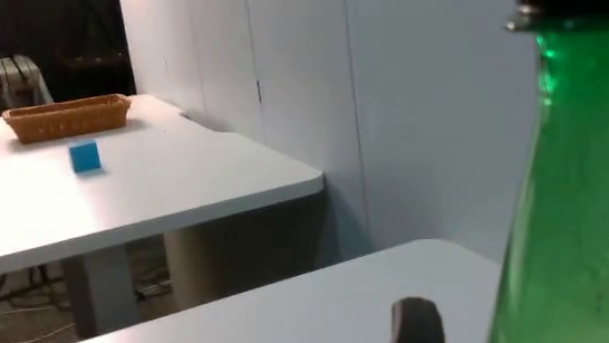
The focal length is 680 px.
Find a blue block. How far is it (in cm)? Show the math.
Position in the image: (84, 158)
Opposite edges: (82, 142), (87, 169)
Apparent size = √((87 − 82)² + (169 − 142)²) = 27 px
Real size ≈ 5.4 cm
Distance from the camera = focal length × real size / apparent size = 680 × 5.4 / 27 = 136.0 cm
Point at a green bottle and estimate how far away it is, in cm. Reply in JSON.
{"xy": [596, 243], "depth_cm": 10.6}
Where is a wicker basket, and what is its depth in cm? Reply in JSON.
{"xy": [69, 117], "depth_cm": 167.5}
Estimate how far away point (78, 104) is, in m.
1.78
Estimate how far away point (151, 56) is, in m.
2.11
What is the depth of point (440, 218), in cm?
80.6
